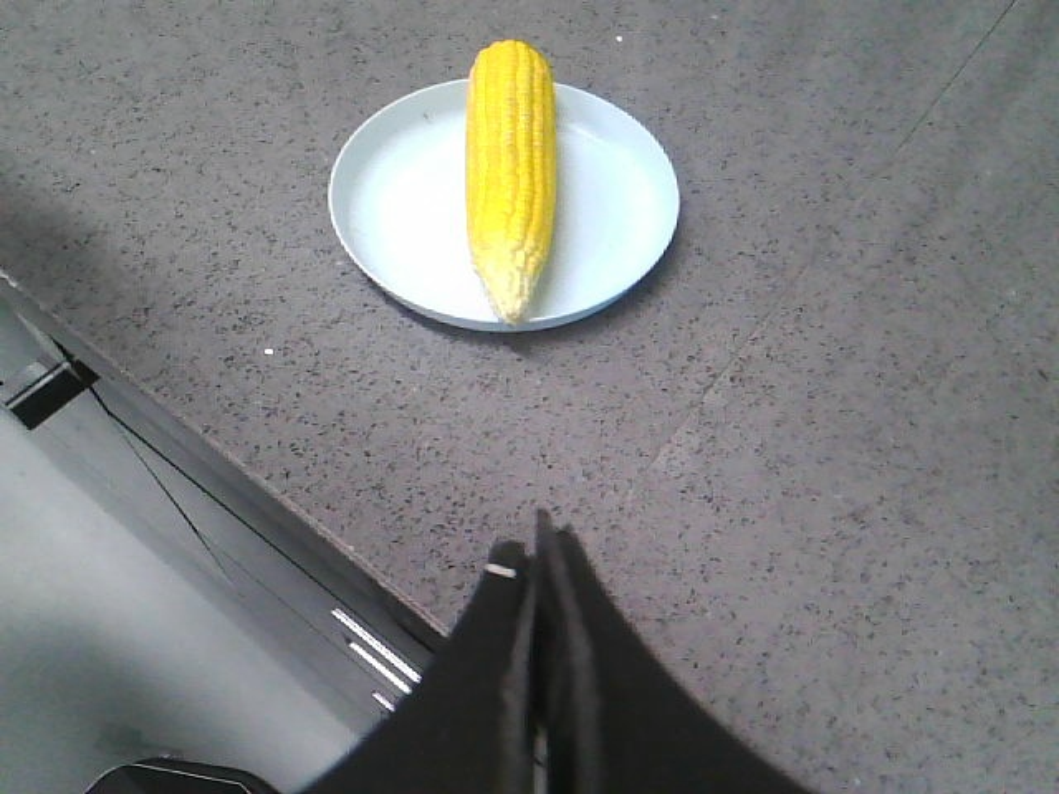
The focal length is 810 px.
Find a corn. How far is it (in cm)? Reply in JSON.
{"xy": [508, 91], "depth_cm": 42.4}
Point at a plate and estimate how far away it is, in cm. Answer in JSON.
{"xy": [394, 194], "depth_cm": 44.7}
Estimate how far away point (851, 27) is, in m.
0.560
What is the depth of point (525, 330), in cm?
38.8
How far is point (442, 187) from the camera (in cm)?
45.2
